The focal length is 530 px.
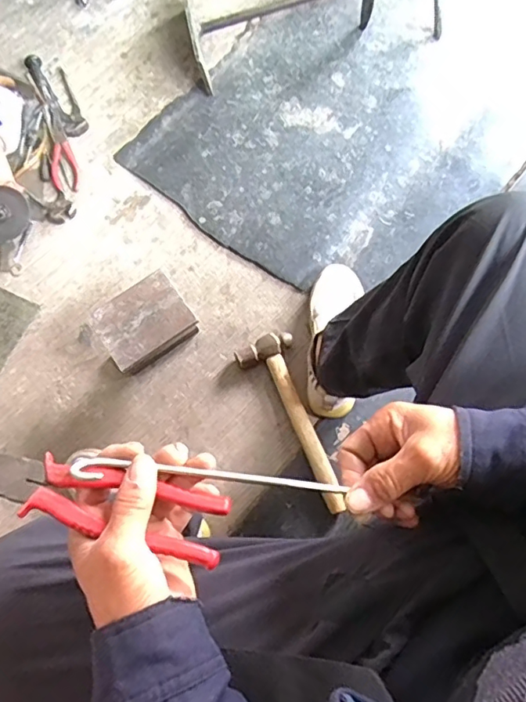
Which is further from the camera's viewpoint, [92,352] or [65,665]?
[92,352]

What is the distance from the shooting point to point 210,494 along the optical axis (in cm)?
37.3

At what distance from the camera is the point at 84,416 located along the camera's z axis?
0.891 meters

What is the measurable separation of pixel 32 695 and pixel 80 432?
0.540m

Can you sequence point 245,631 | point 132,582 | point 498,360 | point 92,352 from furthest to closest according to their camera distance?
point 92,352 > point 498,360 > point 245,631 > point 132,582

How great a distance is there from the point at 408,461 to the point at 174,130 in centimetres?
83.3

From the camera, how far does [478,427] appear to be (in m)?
0.346

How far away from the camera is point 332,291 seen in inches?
34.98

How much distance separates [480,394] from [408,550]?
0.156 meters

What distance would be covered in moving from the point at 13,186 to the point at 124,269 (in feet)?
0.729

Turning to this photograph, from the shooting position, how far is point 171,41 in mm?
1007

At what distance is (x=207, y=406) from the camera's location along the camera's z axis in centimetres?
90.6

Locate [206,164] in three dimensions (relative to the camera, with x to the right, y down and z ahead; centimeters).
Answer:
(-10.3, -34.0, 96.8)

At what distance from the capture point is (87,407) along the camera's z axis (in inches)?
35.22

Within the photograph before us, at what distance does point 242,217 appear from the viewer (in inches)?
37.71

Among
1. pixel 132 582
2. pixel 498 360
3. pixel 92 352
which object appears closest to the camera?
pixel 132 582

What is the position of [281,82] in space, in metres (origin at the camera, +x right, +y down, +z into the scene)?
(0.034, -0.496, 0.985)

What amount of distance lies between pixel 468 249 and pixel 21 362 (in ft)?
2.417

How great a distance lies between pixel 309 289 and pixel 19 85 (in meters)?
0.644

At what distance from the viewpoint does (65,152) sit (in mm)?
961

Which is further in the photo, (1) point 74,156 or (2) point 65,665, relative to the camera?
(1) point 74,156

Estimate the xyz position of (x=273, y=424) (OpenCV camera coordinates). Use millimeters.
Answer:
(18, 124, 902)

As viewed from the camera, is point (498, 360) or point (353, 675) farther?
point (498, 360)
